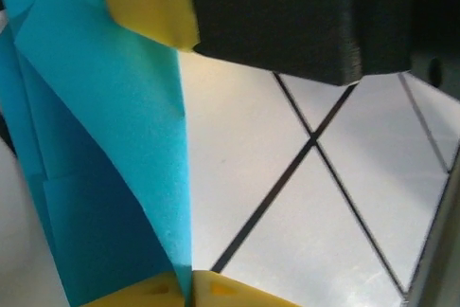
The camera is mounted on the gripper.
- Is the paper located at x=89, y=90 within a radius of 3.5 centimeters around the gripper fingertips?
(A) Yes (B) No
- B
